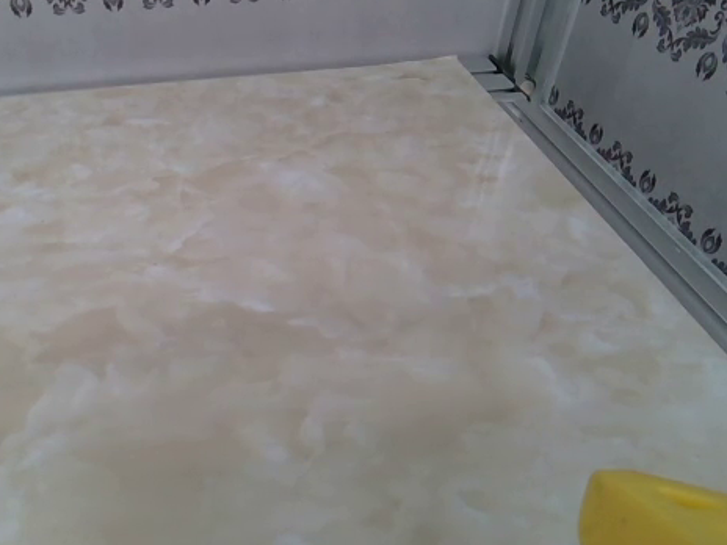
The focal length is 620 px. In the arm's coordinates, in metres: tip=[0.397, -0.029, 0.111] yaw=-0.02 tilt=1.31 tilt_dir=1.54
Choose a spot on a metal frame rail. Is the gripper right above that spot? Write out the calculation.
Metal frame rail: pixel (655, 230)
Spot straight below the gripper: below the image
Error right in the image ≈ 0.244 m
Error up in the image ≈ 0.259 m
Image right, in the arm's axes = (cos(yaw), sin(yaw)) = (cos(-0.02), sin(-0.02)) = (1.000, -0.020)
Image up, in the arm's axes = (-sin(yaw), cos(yaw)) = (0.020, 1.000)
Move = error right · image right + error up · image up = 0.244 · (1.000, -0.020) + 0.259 · (0.020, 1.000) = (0.249, 0.254) m
Goal = tip + move = (0.397, -0.029) + (0.249, 0.254) = (0.646, 0.225) m
Length of the move = √(0.249² + 0.254²) = 0.356 m
Lined up (within 0.02 m)? 0.356 ≥ 0.02, so no
